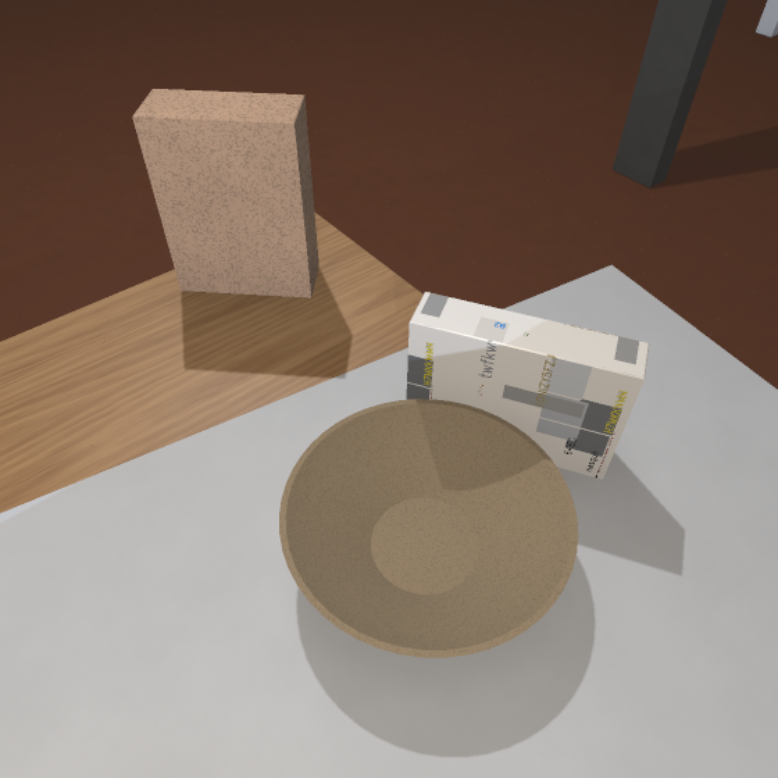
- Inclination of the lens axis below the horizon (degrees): 47
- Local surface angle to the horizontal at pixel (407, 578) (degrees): 0
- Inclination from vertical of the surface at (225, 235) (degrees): 0
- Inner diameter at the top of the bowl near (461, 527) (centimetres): 16.6
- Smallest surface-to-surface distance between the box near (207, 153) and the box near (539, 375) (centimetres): 14.6
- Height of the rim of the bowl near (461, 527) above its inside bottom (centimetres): 4.0
